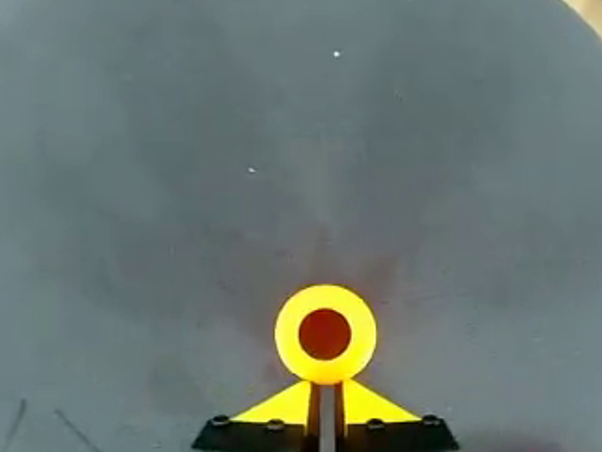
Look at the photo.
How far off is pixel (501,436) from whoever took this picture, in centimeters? 14.3 centimeters
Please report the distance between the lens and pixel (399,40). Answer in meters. 0.159 meters
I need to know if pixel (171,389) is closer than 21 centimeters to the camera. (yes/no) yes
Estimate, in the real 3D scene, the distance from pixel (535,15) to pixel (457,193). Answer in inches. 4.3 inches
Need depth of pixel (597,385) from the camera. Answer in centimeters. 14.1 centimeters
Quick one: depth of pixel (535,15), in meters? 0.155 meters
